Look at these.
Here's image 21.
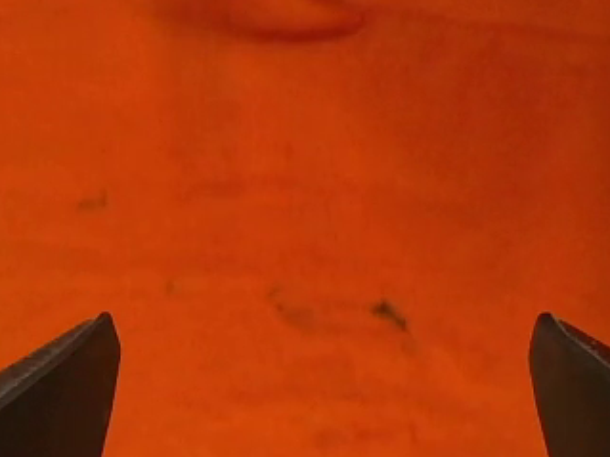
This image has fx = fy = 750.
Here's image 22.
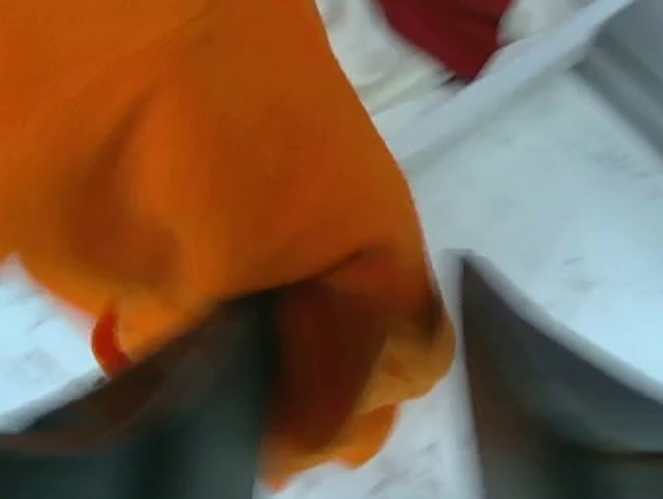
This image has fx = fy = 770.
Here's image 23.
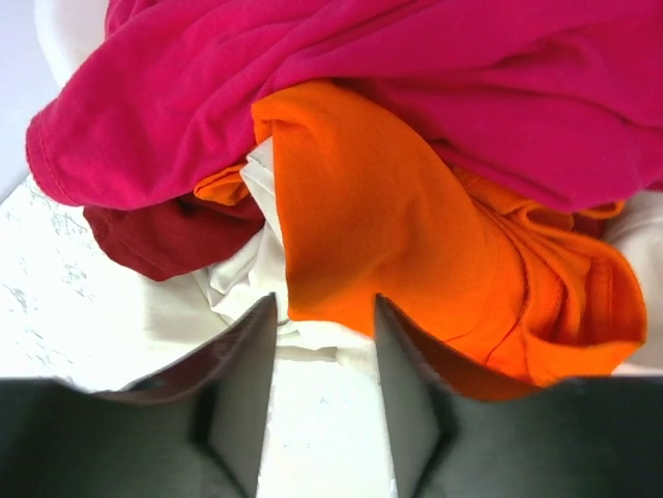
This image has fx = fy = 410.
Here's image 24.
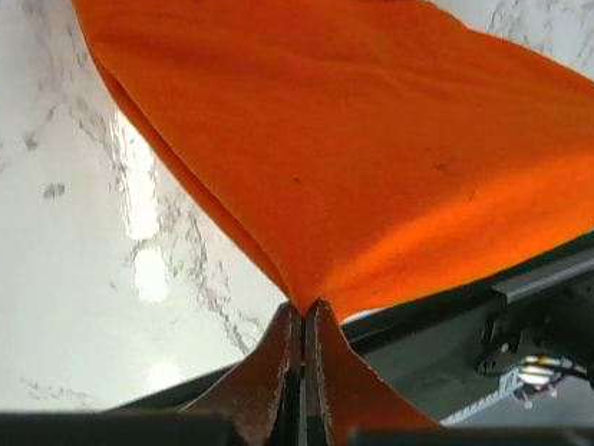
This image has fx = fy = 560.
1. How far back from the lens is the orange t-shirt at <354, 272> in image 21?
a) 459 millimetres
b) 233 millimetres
b) 233 millimetres
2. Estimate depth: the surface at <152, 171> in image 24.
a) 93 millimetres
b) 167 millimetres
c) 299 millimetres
c) 299 millimetres
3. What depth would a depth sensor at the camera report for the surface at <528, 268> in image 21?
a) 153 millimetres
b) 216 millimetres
b) 216 millimetres
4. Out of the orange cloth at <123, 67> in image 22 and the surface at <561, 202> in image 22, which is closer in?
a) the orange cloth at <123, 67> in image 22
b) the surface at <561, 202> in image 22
a) the orange cloth at <123, 67> in image 22
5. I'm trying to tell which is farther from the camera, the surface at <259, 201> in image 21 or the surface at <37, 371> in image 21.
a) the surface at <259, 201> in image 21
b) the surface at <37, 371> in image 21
a) the surface at <259, 201> in image 21
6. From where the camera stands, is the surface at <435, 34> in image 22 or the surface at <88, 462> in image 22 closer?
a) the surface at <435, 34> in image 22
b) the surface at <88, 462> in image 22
b) the surface at <88, 462> in image 22
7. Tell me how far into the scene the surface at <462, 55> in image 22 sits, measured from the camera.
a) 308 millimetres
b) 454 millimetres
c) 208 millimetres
b) 454 millimetres
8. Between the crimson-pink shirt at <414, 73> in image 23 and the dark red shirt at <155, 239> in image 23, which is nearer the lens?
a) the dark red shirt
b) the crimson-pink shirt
b) the crimson-pink shirt
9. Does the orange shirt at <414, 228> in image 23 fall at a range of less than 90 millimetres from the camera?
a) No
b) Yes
a) No
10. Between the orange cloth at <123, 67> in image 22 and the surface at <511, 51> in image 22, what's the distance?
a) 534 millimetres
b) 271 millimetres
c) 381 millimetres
c) 381 millimetres
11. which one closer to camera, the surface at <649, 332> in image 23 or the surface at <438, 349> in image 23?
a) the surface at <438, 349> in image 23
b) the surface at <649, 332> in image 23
a) the surface at <438, 349> in image 23
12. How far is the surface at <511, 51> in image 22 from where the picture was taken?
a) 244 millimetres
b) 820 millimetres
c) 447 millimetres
c) 447 millimetres
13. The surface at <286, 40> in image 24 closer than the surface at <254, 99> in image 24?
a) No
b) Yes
a) No
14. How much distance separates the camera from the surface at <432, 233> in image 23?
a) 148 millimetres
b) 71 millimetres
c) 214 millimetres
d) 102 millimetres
a) 148 millimetres
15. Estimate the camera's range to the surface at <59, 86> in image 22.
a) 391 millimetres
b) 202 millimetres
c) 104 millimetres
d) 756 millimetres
c) 104 millimetres
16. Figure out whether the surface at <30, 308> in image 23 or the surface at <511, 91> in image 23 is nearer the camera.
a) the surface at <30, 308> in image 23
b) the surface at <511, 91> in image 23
b) the surface at <511, 91> in image 23
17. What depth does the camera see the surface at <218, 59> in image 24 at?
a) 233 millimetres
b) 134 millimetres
a) 233 millimetres
